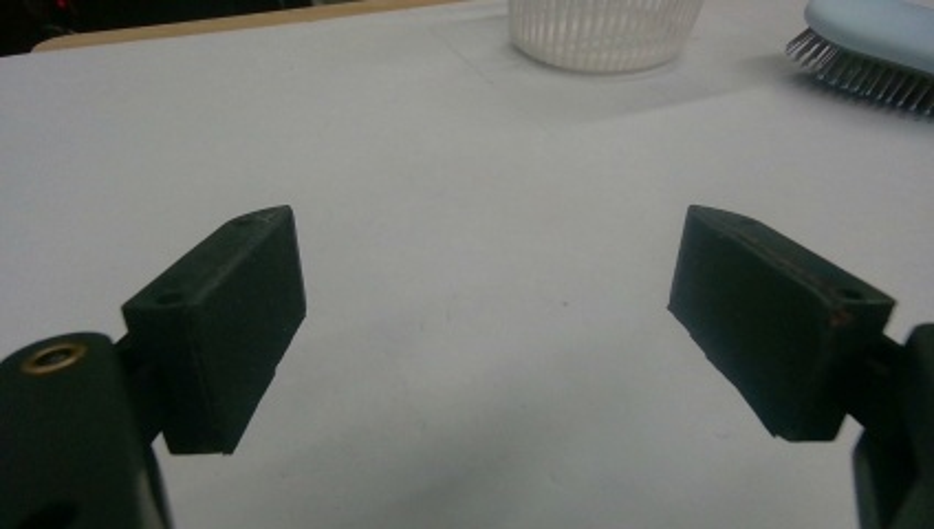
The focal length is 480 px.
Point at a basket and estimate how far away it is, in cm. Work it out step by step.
Pixel: (604, 29)
Endpoints: (509, 36), (688, 36)
Apparent span = 688 - 509 = 179 px
Real span ≈ 11.7 cm
Depth = focal length × real span / apparent span = 480 × 11.7 / 179 = 31.4 cm
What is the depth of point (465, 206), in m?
0.210
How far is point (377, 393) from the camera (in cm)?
14.4
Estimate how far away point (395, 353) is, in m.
0.154
